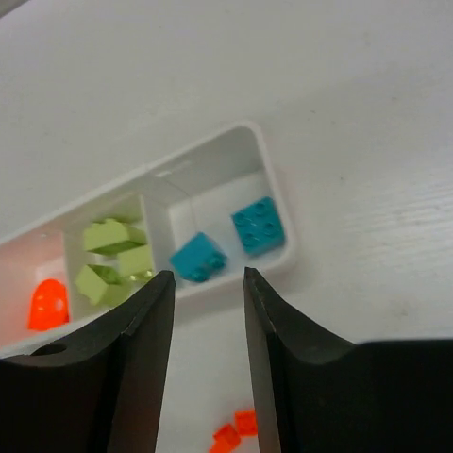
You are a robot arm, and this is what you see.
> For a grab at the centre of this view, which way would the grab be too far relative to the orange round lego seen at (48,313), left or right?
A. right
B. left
A.
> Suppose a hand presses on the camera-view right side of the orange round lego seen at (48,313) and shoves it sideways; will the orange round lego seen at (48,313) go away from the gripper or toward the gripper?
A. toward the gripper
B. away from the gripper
B.
